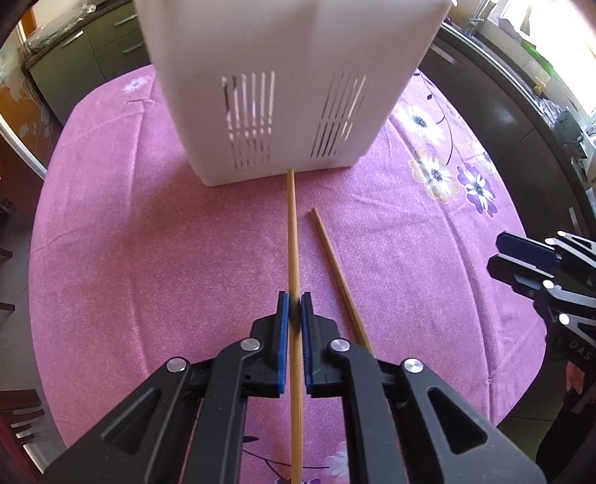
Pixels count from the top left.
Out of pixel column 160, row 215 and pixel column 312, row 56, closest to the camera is pixel column 312, row 56.
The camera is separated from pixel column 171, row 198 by 16.1 centimeters.
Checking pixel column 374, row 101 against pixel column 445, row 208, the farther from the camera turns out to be pixel column 445, row 208.
